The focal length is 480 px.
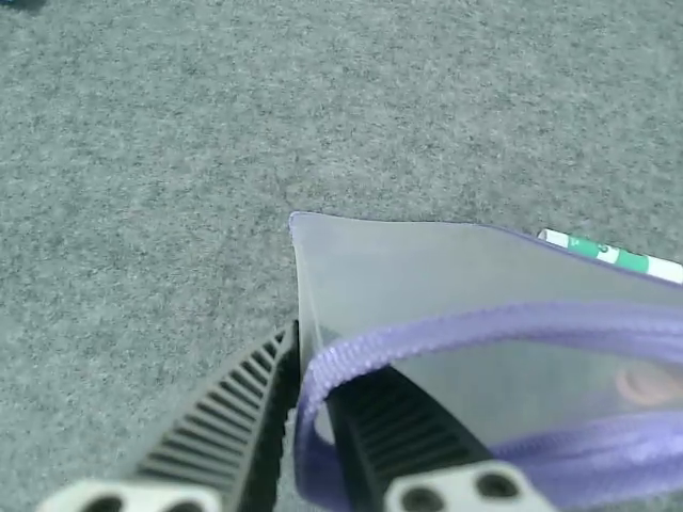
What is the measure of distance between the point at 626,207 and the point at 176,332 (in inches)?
11.64

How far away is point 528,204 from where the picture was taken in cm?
31.6

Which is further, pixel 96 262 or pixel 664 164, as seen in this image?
pixel 664 164

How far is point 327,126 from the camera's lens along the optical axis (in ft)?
1.09

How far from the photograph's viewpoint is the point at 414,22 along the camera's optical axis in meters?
0.37

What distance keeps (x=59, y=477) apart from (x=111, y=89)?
0.25 m

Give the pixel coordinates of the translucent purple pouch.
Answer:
(448, 289)

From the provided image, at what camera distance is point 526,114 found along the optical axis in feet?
1.12

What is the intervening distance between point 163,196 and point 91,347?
0.10 meters

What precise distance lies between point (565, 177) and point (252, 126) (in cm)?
21.4

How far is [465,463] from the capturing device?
82mm

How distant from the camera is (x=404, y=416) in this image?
95 millimetres

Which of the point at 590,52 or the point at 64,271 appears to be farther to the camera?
the point at 590,52

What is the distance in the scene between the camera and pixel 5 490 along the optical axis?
24.9cm

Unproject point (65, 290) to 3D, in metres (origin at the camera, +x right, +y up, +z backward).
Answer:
(-0.162, -0.020, -0.286)

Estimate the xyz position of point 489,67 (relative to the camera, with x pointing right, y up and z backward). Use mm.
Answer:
(109, 138, -353)

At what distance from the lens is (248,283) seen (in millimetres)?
291

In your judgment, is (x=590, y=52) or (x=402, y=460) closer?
(x=402, y=460)
